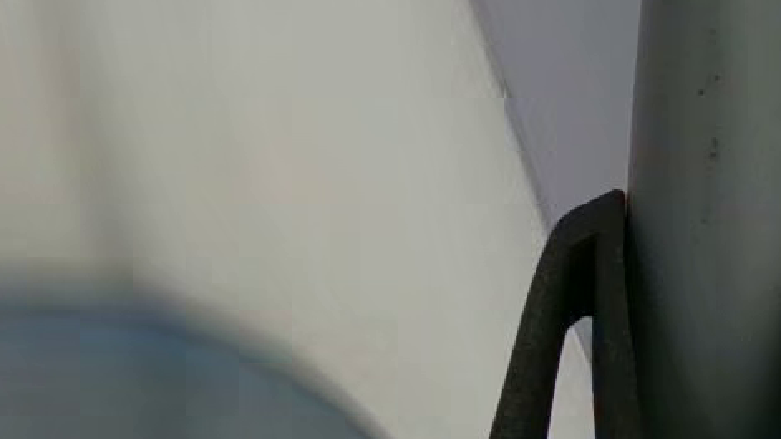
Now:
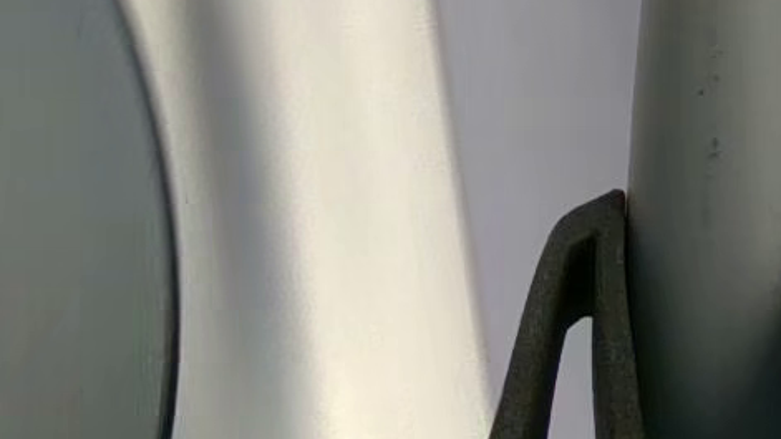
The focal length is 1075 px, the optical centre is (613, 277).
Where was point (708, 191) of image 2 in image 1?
moved
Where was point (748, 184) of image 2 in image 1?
moved
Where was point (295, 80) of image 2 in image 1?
out of view
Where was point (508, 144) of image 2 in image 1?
out of view
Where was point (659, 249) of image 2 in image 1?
on the gripper
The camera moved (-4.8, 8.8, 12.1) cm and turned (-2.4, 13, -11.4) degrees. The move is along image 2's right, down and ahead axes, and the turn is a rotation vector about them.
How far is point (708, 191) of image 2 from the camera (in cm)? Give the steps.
Match in image 1: it moved, so can't triangulate
Depth by eye ≈ 12.1 cm
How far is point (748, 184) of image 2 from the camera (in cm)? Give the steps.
Match in image 1: it moved, so can't triangulate
Depth by eye ≈ 12.2 cm
